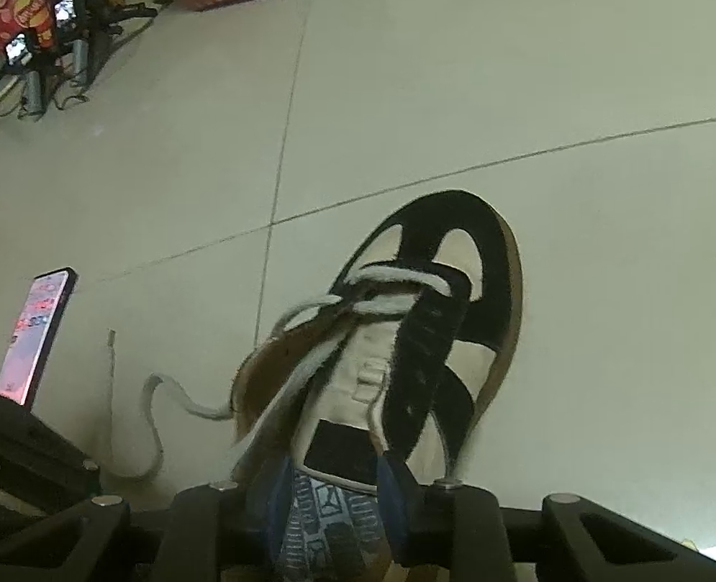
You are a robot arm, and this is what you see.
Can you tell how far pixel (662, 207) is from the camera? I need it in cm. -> 26.8
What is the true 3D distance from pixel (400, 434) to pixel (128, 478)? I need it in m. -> 0.235
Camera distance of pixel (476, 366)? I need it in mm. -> 217
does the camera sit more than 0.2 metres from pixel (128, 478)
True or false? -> True
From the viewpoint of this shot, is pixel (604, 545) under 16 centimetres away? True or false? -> True
